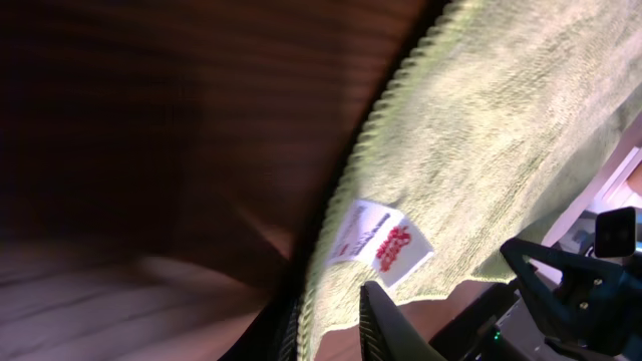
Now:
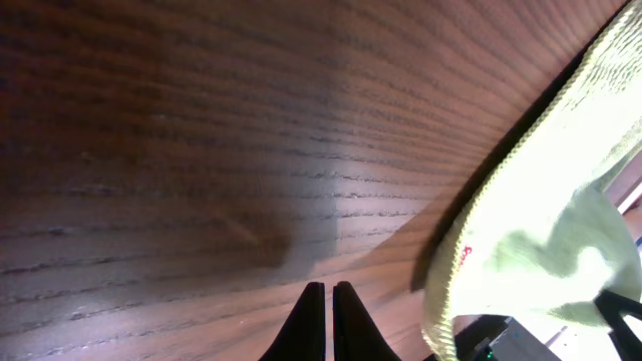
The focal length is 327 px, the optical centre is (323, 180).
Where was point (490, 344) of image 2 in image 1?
[497, 322]
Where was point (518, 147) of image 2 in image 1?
[424, 51]
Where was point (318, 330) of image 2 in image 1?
on the gripper
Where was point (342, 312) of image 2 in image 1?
on the gripper
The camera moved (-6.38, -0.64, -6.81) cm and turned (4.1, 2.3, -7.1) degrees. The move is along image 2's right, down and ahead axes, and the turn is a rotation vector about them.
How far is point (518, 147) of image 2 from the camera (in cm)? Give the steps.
Same point in image 1: (424, 51)
Lens distortion: small
With the camera's turn undone = (424, 51) rotated by (-4.1, -2.3, 7.1) degrees = (421, 91)
Disparity in x = 421 - 518 = -97 px
Pixels from centre = 421 - 323 = 98 px
Depth = (focal length · move right - pixels from centre · move ahead) / disparity = (327 · (-6.38) - 98 · (-6.81)) / (-97) = (-2086.26 - (-667.38)) / (-97) = -1418.88 / (-97) = 14.6 cm
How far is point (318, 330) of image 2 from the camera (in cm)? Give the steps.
Same point in image 1: it moves with the camera, so can't triangulate
Depth ≈ 6.7 cm
